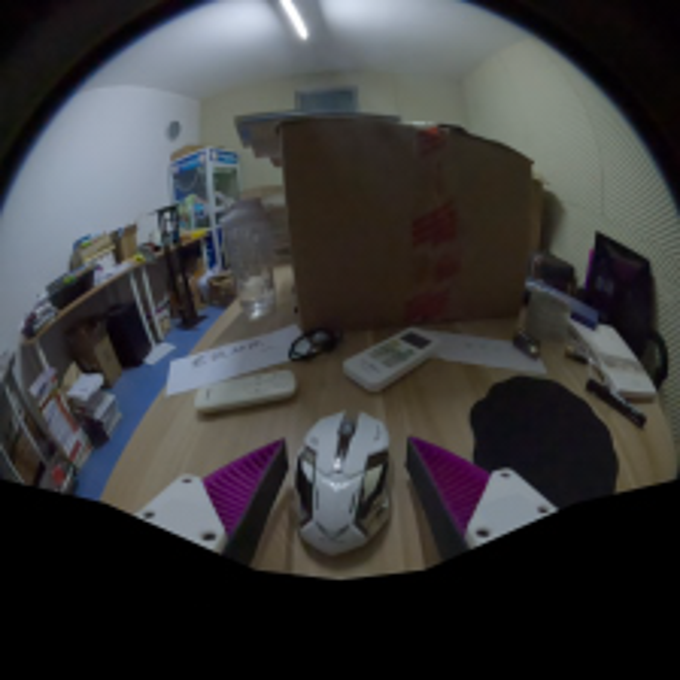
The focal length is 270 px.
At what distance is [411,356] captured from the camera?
30.9 centimetres

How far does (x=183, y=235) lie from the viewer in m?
2.305

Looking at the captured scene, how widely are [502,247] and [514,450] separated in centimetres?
31.7

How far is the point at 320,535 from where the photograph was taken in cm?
12.8

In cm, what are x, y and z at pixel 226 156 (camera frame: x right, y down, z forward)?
(-147.1, -235.5, 256.0)

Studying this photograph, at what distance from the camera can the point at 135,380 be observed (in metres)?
1.435

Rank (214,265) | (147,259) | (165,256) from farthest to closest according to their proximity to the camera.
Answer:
1. (214,265)
2. (165,256)
3. (147,259)

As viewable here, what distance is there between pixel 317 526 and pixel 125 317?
6.774 feet

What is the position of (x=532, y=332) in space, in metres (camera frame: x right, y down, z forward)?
(0.341, -0.012, 0.379)

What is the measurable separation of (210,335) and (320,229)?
26.6cm

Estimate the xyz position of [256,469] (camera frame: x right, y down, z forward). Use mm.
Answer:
(-42, 64, 116)

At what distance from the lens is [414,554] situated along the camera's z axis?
13.0cm

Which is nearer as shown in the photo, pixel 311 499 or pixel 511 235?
pixel 311 499

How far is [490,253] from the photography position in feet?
1.173

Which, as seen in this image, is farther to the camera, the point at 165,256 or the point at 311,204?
the point at 165,256

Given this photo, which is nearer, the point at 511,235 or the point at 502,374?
the point at 502,374

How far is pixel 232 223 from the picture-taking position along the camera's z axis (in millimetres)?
390

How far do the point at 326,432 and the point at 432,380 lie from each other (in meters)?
0.155

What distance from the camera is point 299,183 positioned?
0.288 meters

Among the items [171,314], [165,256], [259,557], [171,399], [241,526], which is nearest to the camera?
[241,526]

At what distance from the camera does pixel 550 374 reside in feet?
0.901

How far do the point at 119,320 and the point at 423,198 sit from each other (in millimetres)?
2023

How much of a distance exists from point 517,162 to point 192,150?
11.449 ft
